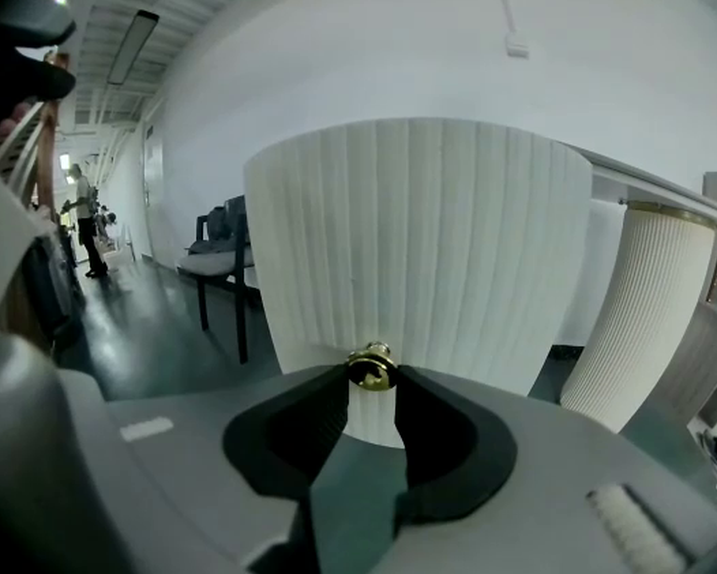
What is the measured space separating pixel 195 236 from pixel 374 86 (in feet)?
5.909

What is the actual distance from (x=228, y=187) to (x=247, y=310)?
821mm

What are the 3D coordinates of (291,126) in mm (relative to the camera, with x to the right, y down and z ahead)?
(-357, -799, 828)

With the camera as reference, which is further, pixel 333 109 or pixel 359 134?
pixel 333 109

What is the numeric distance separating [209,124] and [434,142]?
6.082 feet

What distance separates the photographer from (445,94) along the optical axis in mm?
533

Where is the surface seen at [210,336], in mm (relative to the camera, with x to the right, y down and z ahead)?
(-814, 284, 1005)

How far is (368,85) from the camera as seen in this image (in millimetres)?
619

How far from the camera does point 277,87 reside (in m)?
0.767

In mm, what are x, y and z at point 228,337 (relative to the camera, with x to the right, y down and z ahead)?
(-697, 281, 1007)

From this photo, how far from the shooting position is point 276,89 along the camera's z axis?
0.773 meters

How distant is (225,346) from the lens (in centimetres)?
93.8

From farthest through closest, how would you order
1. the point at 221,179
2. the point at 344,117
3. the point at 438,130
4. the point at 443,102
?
the point at 221,179 → the point at 344,117 → the point at 443,102 → the point at 438,130

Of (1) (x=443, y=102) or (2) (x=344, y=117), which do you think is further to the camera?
(2) (x=344, y=117)

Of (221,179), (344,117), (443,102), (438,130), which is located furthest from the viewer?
(221,179)

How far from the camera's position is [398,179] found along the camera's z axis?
86 millimetres

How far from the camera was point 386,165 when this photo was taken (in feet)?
0.275

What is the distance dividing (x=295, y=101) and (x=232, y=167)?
60.2cm

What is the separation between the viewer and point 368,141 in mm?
80

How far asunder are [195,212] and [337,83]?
1510 millimetres

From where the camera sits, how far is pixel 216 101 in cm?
95.3

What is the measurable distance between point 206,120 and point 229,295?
1345 mm

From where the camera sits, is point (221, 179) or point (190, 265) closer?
point (190, 265)
